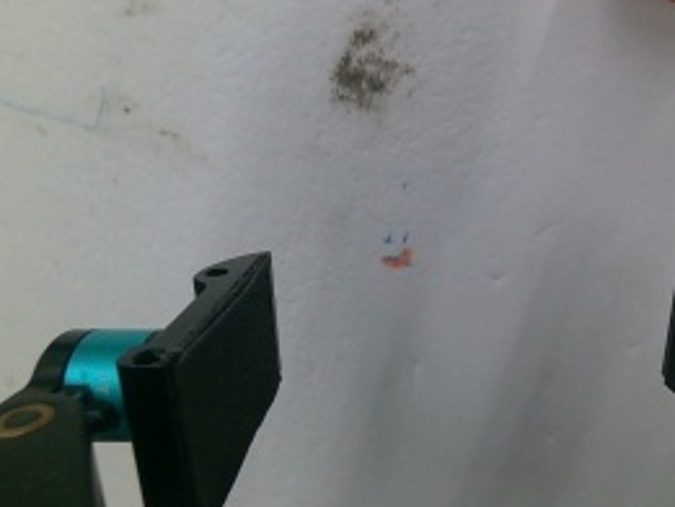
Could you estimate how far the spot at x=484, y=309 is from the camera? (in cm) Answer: 16.0 cm
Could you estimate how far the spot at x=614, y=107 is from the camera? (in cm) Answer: 14.3 cm
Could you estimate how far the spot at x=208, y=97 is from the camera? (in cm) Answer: 17.9 cm
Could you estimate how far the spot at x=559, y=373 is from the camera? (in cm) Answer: 15.5 cm
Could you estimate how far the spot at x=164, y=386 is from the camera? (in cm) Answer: 7.0 cm
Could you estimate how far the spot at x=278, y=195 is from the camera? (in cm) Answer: 17.6 cm
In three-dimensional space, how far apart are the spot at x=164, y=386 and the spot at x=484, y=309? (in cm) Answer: 11.0 cm
